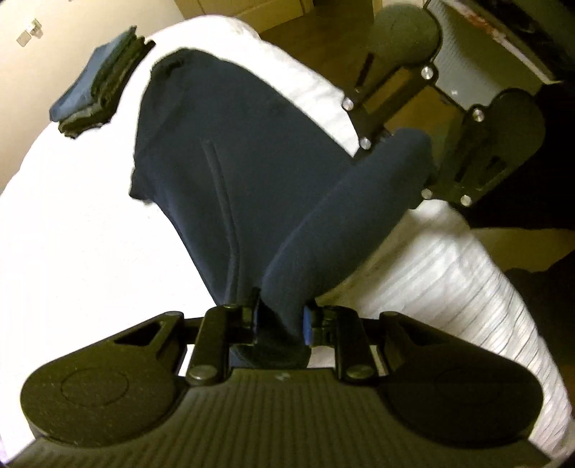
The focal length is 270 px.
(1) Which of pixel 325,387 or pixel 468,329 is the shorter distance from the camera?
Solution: pixel 325,387
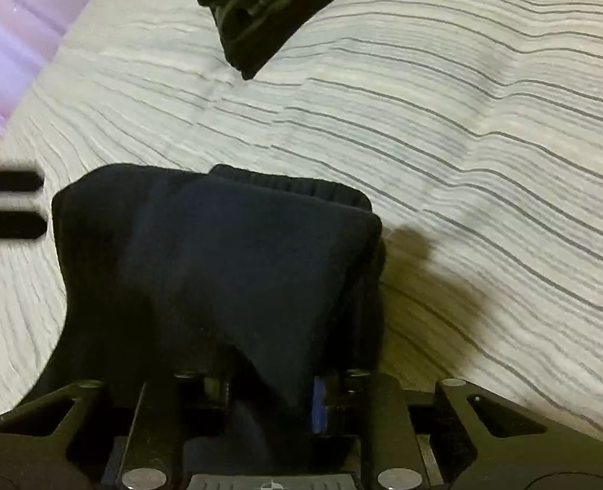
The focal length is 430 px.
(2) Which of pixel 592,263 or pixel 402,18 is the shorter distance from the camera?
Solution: pixel 592,263
